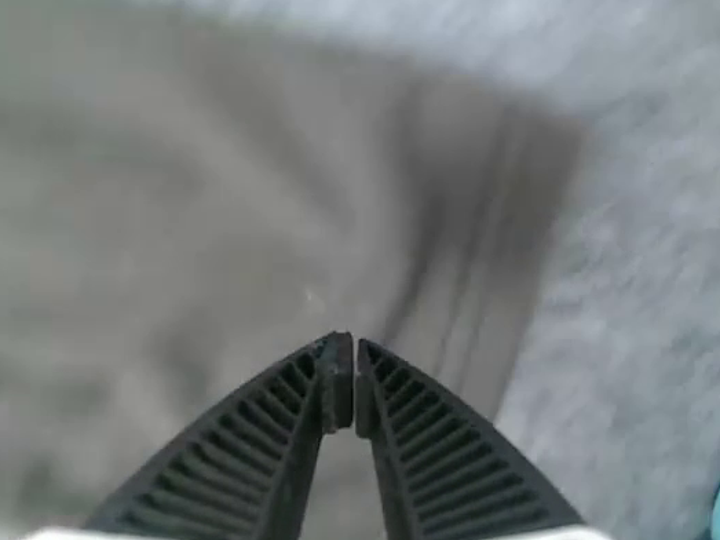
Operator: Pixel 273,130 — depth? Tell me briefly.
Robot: The depth of pixel 273,130 is 15.8cm.
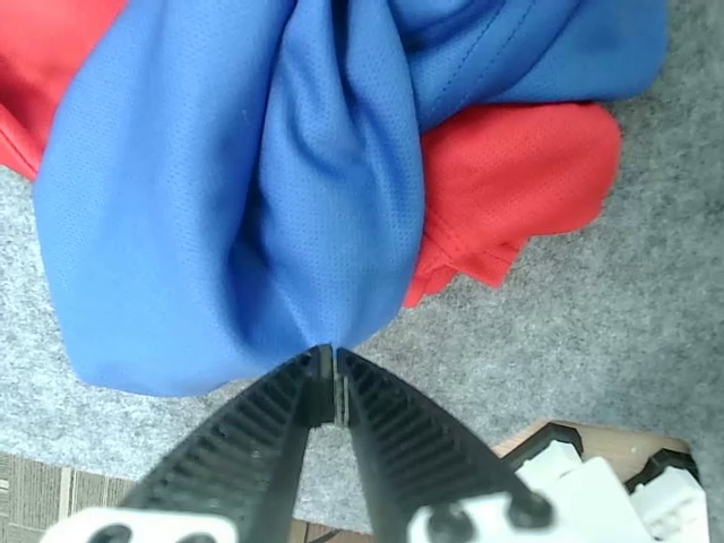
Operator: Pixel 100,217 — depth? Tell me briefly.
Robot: The depth of pixel 100,217 is 14.6cm.
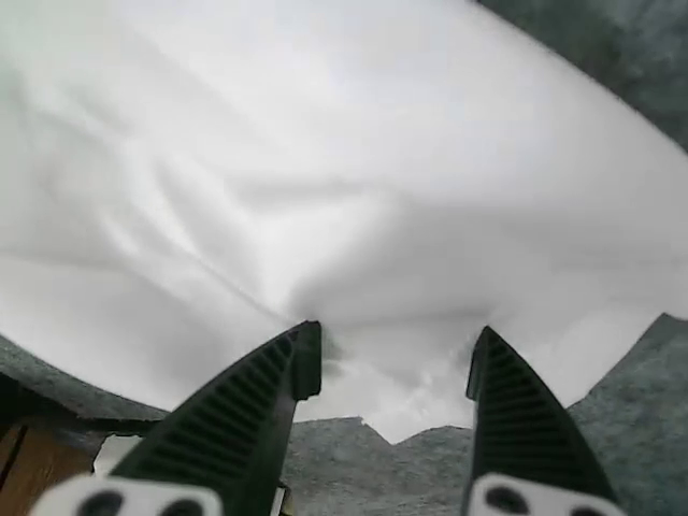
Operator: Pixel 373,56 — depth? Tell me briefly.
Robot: The depth of pixel 373,56 is 10.3cm.
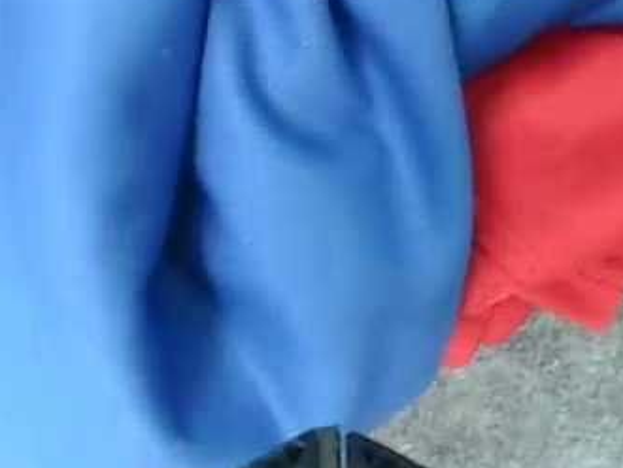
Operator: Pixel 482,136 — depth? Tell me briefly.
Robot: The depth of pixel 482,136 is 15.8cm.
